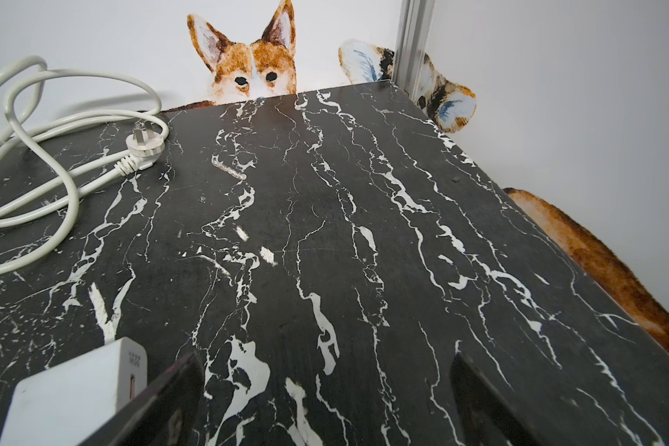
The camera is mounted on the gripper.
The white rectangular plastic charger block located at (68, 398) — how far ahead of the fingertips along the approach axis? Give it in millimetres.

15 mm

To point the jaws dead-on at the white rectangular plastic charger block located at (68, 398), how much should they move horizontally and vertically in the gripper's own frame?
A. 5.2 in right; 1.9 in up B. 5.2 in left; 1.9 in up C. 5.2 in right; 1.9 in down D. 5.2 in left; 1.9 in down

D

